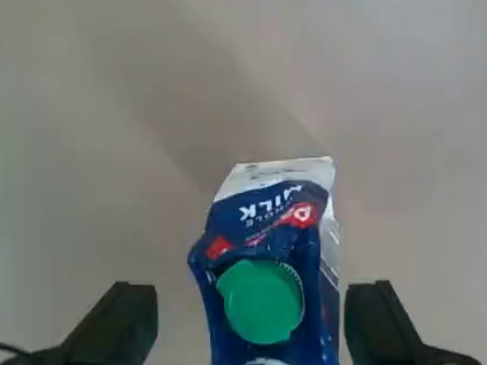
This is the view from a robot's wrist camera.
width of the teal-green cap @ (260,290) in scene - 3.1 centimetres
